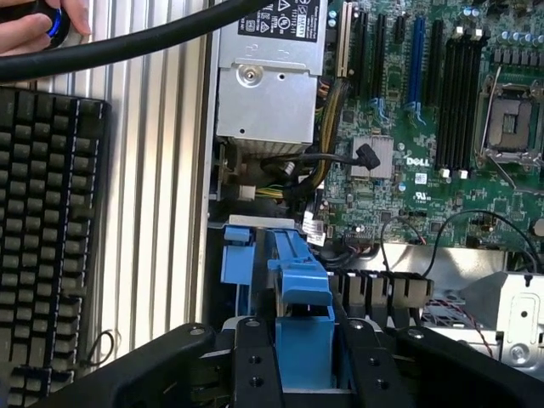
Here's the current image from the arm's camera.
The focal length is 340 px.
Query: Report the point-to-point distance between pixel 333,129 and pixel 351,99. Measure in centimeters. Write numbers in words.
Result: Ten centimetres.
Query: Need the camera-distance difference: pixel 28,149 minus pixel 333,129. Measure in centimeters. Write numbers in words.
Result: Six centimetres.
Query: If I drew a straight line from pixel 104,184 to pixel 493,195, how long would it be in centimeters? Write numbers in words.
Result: Forty-four centimetres.
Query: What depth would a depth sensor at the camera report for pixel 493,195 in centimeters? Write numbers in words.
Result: Thirty-eight centimetres.
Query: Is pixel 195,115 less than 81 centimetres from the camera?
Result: Yes.
